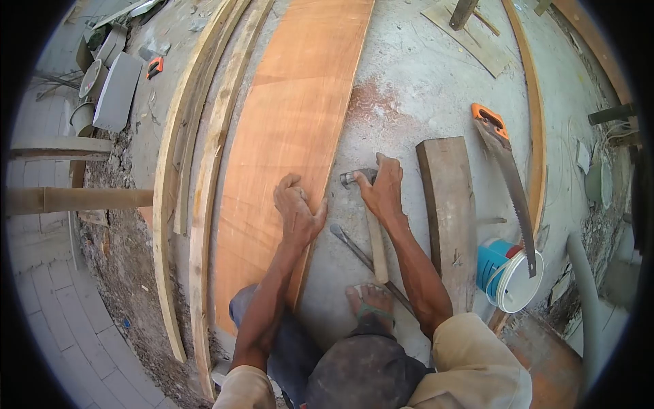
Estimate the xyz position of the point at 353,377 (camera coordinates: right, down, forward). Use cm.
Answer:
(2.7, 17.9, 15.9)

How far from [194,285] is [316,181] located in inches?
20.71

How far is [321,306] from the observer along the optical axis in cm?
57.2

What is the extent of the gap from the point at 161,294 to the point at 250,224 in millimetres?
511

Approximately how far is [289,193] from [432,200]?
33.2 centimetres

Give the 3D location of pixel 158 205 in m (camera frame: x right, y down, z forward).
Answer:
(-0.550, 0.006, 0.516)

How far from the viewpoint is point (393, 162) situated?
1.485ft

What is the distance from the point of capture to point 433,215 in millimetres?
470

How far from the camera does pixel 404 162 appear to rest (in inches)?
20.81

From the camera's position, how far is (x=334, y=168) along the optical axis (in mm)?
551

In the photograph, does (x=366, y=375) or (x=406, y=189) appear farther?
(x=406, y=189)

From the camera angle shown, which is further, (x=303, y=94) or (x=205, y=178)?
(x=205, y=178)

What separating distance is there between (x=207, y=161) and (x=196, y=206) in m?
0.14

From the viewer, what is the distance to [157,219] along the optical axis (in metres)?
0.52

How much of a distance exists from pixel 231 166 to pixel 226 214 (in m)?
0.14

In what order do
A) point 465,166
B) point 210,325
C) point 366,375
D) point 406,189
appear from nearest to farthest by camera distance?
point 366,375 < point 465,166 < point 406,189 < point 210,325

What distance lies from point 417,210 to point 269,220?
388 mm

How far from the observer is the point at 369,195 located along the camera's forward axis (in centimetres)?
43.4

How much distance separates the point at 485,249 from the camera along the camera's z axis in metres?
0.47

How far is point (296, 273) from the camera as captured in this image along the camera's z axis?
486 mm

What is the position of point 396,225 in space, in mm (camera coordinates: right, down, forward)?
(133, 43, 394)

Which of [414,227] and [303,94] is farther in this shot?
[414,227]

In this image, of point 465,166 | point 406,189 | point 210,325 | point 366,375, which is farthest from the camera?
point 210,325
